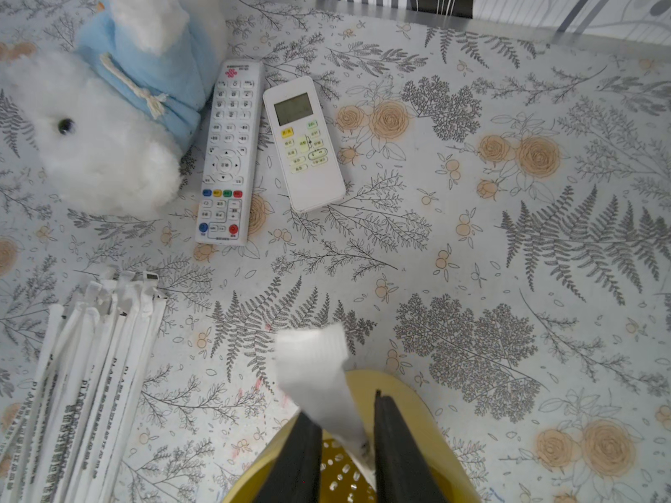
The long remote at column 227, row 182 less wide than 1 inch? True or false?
False
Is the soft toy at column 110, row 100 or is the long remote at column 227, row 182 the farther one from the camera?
long remote
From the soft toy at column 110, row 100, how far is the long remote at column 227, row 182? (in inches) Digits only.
3.9
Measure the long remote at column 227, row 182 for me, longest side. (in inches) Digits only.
7.0
